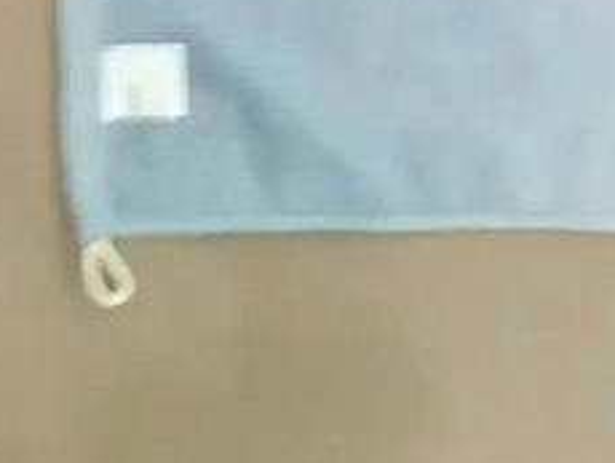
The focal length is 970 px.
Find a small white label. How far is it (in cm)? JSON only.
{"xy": [145, 76], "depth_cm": 40.9}
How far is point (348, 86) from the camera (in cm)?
43.9
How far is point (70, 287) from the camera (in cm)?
42.5
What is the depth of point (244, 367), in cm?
46.4
